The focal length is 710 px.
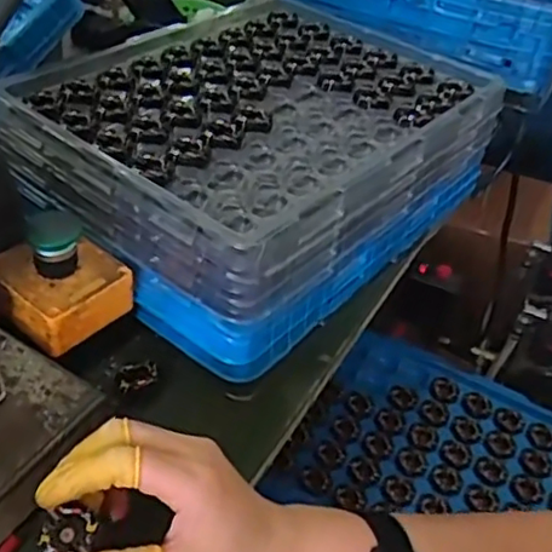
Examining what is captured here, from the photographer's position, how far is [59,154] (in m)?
0.480

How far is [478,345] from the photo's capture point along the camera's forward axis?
111.3 centimetres

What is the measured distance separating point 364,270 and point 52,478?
30.0cm

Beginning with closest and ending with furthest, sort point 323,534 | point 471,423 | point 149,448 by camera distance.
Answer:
1. point 149,448
2. point 323,534
3. point 471,423

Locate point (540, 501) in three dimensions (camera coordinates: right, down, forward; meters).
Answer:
(0.267, 0.229, 0.762)

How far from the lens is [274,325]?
0.470 meters

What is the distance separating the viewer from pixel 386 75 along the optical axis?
64.4 centimetres

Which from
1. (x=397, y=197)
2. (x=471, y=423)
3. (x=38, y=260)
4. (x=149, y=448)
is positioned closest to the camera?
(x=149, y=448)

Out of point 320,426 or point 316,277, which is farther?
point 320,426

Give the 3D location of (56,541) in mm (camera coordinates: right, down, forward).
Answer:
(-107, 128, 341)

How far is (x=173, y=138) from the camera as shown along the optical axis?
20.13 inches

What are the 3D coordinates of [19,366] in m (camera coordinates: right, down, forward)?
(-0.154, 0.054, 0.416)

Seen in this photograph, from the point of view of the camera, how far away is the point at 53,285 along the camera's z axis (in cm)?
45.0

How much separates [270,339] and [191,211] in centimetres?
10.5

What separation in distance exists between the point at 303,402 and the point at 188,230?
0.148m

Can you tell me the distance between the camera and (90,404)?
1.324 ft

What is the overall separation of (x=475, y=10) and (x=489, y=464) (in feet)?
1.736

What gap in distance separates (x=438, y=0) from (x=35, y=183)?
588 mm

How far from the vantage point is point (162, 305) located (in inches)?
18.85

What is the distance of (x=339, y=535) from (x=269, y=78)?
1.238ft

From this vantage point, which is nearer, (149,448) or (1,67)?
(149,448)

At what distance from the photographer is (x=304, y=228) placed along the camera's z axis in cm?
45.9

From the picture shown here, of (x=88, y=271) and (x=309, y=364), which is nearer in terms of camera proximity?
(x=88, y=271)
